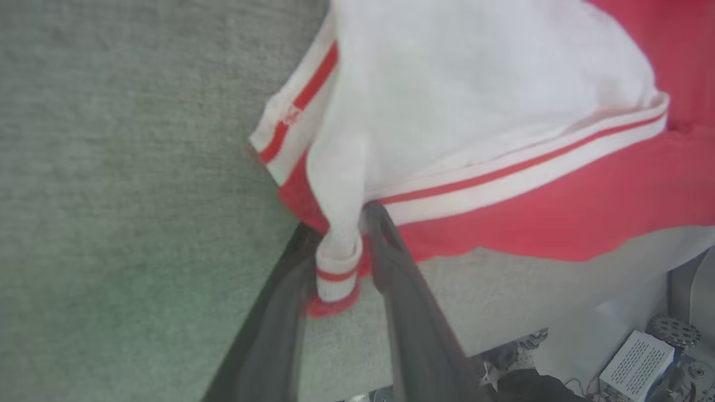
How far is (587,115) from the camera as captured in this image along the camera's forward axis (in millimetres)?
117

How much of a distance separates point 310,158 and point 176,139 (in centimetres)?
3.2

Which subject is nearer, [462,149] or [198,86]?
[198,86]

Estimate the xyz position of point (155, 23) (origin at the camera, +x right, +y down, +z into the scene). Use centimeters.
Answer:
(-4.2, -3.5, 5.6)

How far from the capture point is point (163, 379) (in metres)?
0.087

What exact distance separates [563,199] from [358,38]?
5.06 inches

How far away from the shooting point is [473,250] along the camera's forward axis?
123 mm

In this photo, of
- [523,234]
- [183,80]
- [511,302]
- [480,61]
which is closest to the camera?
[183,80]

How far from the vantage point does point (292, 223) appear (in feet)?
0.273

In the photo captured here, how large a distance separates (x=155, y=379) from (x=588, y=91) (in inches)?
7.71

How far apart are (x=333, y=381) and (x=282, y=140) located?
0.108 m

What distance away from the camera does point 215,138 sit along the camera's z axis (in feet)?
0.220

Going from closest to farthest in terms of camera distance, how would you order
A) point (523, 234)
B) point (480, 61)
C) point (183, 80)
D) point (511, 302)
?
1. point (183, 80)
2. point (480, 61)
3. point (523, 234)
4. point (511, 302)

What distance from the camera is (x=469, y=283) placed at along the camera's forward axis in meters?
0.134

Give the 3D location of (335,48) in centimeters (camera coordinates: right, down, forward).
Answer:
(-0.5, -3.5, 6.8)

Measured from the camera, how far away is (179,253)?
7.4cm

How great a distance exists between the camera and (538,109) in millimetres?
102

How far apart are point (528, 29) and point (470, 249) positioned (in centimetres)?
8.6

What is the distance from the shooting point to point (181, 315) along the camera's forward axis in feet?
0.267

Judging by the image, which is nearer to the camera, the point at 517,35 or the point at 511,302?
the point at 517,35

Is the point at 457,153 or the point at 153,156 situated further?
the point at 457,153

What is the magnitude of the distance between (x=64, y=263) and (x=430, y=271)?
0.393ft

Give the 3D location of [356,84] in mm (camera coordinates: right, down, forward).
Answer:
(0, -28, 73)
